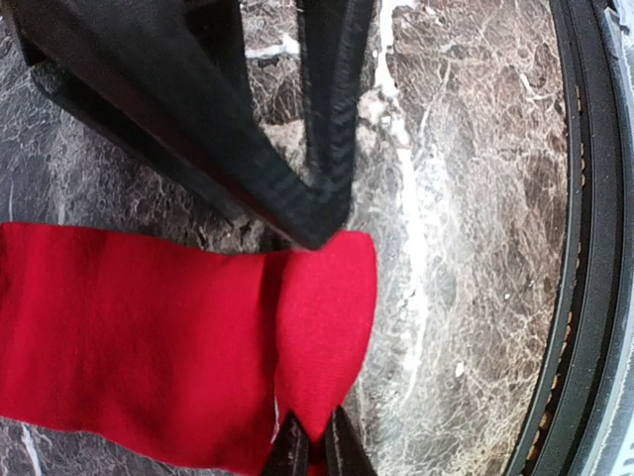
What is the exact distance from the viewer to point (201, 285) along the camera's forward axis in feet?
0.33

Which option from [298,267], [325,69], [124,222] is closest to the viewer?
[325,69]

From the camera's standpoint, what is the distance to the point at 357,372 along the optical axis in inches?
3.44

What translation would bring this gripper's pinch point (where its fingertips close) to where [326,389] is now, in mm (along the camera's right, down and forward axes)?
(2, -15, -11)

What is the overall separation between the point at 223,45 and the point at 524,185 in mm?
124

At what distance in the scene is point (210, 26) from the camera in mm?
81

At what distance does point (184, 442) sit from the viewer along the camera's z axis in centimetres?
9.4

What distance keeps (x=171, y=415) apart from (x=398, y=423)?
80 millimetres

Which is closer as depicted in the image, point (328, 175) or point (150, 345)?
point (328, 175)

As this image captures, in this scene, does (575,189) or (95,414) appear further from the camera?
(575,189)

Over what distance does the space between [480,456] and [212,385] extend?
0.11 meters

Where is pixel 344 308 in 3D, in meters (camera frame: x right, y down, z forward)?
(0.009, 0.018, 0.086)

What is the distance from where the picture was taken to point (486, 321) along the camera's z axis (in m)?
0.12

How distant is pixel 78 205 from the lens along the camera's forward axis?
0.366ft

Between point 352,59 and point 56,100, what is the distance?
7.1cm

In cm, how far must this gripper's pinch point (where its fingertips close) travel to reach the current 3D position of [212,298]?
4.7

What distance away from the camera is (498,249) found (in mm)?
118

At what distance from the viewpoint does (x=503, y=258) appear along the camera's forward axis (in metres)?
0.12

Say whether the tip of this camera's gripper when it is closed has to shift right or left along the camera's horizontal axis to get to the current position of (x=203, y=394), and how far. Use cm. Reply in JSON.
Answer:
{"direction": "left", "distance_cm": 3.5}

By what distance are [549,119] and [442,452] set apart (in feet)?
0.51

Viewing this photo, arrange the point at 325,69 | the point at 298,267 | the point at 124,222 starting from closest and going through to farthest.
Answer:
the point at 325,69, the point at 298,267, the point at 124,222

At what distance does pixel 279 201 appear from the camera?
0.07 metres

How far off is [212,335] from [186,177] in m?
0.05

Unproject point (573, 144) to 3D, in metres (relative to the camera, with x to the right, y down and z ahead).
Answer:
(0.128, -0.046, 0.126)

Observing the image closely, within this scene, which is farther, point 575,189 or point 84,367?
point 575,189

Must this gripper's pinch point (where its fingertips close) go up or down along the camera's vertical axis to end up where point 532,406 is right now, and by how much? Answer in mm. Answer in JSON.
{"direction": "down", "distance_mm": 19}

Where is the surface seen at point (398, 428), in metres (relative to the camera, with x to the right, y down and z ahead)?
(0.033, 0.070, 0.109)
